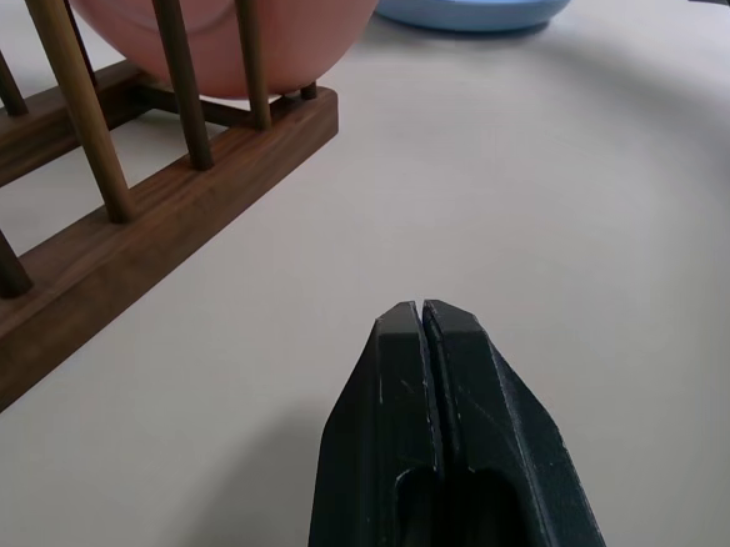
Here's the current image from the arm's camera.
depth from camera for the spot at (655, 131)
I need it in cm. 25.7 cm
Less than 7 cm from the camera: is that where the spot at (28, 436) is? No
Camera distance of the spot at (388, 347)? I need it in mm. 76 mm
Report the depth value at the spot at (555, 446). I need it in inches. 2.5 in
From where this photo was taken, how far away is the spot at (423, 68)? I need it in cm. 31.2 cm
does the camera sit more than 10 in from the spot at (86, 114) No
